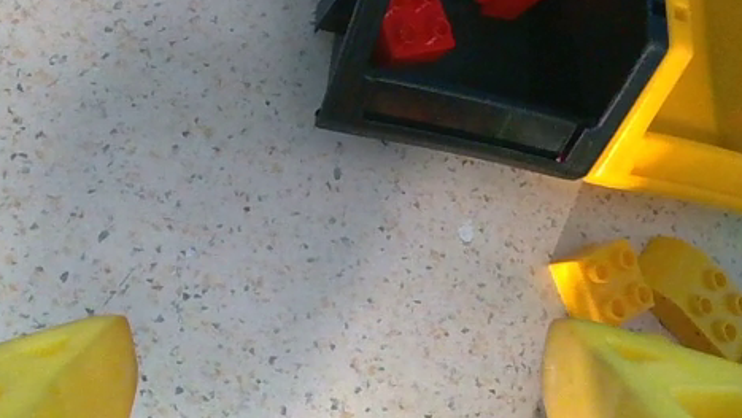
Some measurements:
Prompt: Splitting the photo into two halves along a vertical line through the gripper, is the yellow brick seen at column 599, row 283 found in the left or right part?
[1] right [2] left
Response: 1

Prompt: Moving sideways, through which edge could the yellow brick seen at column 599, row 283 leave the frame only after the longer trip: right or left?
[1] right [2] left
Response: 2

